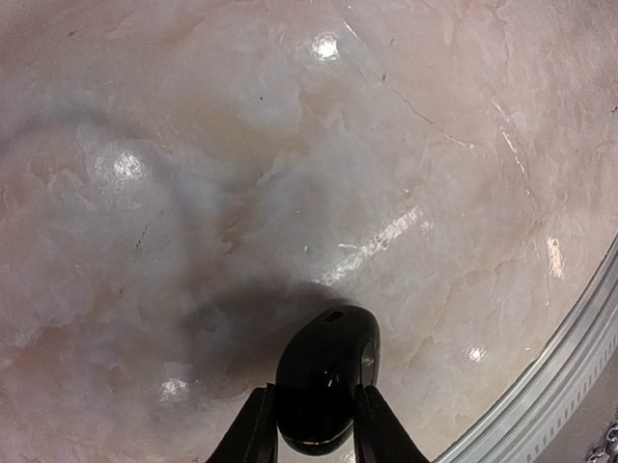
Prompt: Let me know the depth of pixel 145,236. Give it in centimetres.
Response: 10.6

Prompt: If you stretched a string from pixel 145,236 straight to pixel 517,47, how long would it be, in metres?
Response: 0.214

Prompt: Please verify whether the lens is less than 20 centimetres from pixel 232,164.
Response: yes

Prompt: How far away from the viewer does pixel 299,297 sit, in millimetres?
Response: 126

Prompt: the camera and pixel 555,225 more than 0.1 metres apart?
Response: yes

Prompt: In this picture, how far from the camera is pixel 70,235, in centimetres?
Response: 9.7

